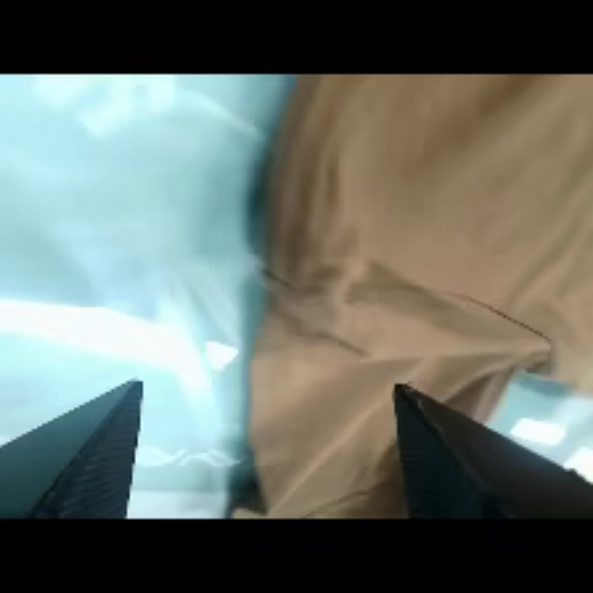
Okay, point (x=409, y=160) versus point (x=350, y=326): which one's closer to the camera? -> Point (x=409, y=160) sits closer.
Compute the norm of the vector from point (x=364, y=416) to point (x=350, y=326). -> About 7.3 cm.
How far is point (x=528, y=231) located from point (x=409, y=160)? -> Best guess: 9.7 cm.
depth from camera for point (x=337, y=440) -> Roughly 32.5 cm.
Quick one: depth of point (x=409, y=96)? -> 19.9 cm or so.
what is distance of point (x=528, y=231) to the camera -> Around 28.4 cm.
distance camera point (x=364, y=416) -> About 31.6 cm.
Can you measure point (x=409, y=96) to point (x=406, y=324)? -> I get 11.1 cm.
